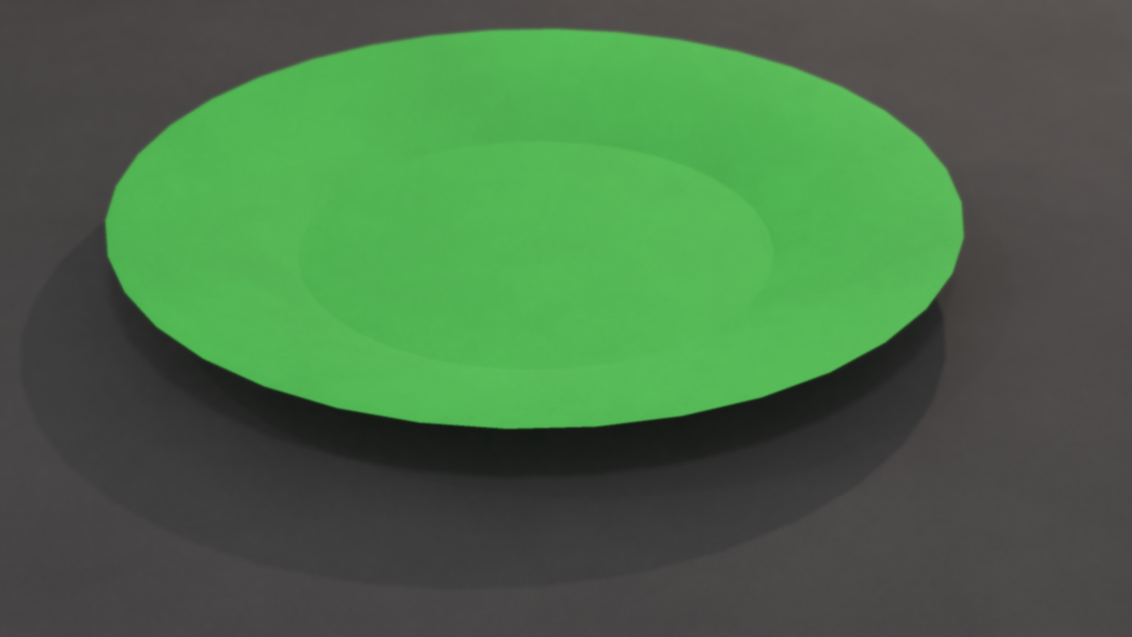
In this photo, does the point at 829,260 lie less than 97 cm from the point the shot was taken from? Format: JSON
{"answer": true}
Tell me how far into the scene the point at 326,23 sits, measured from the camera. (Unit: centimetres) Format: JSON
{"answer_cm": 58.0}
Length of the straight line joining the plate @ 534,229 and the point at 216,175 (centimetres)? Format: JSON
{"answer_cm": 7.3}
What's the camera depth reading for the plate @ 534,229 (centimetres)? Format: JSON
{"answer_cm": 46.8}
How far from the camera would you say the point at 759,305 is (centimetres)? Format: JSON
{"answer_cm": 43.6}
